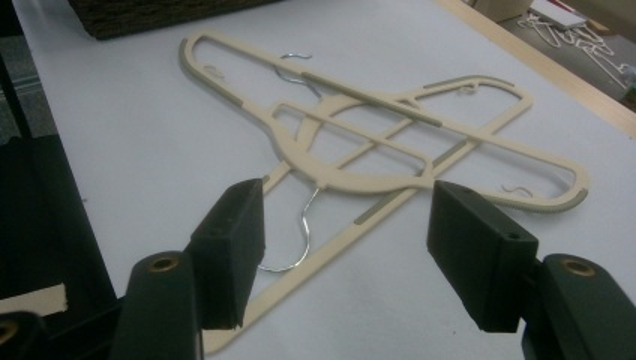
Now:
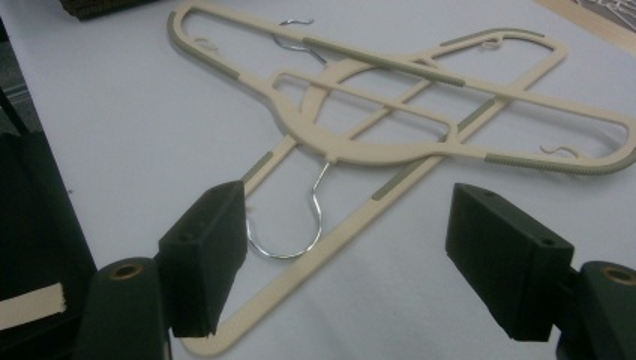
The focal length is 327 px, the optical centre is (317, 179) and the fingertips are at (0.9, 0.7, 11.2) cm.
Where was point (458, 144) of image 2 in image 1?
[431, 179]
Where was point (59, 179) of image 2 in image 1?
[74, 187]
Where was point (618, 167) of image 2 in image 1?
[566, 207]
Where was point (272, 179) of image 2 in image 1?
[267, 200]
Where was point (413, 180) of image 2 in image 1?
[391, 209]
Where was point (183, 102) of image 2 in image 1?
[191, 125]
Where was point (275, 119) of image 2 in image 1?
[273, 145]
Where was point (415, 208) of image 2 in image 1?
[391, 233]
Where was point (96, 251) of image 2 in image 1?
[109, 254]
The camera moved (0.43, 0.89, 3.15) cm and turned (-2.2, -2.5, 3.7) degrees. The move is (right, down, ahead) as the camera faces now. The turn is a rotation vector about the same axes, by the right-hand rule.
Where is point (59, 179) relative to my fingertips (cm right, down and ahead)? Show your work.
In image 1: (74, 187)
Lens distortion: small
Without the rotation = (74, 187) rotated by (2.2, 2.5, -3.7) degrees = (96, 189)
Disparity in x = 96 - 59 = 37 px
Pixels from centre = 96 - 317 = -221 px
Depth = (focal length * move right - pixels from centre * move ahead) / disparity = (327 * 0.43 - (-221) * 3.15) / 37 = (140.61 - (-696.15)) / 37 = 836.76 / 37 = 22.6 cm
Right of the camera: about -18.0 cm
Down from the camera: about -0.1 cm
From the fingertips = (right, down, depth) - fingertips = (-18.0, -0.1, 22.6) - (0.9, 0.7, 11.2) = (-18.9, -0.8, 11.4) cm
Would the fingertips close on that exact spot? no
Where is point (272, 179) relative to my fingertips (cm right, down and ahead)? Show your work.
In image 1: (267, 200)
Lens distortion: small
Without the rotation = (267, 200) rotated by (2.2, 2.5, -3.7) degrees = (283, 190)
Disparity in x = 283 - 272 = 11 px
Pixels from centre = 283 - 317 = -34 px
Depth = (focal length * move right - pixels from centre * move ahead) / disparity = (327 * 0.43 - (-34) * 3.15) / 11 = (140.61 - (-107.1)) / 11 = 247.71 / 11 = 22.5 cm
Right of the camera = (x - centre x) * depth / focal length = (272 - 317) * 22.5 / 327 = -3.1 cm
Down from the camera = (y - centre y) * depth / focal length = (179 - 179) * 22.5 / 327 = 0.0 cm
From the fingertips = (right, down, depth) - fingertips = (-3.1, 0.0, 22.5) - (0.9, 0.7, 11.2) = (-4.0, -0.7, 11.3) cm
Would the fingertips close on that exact spot? no
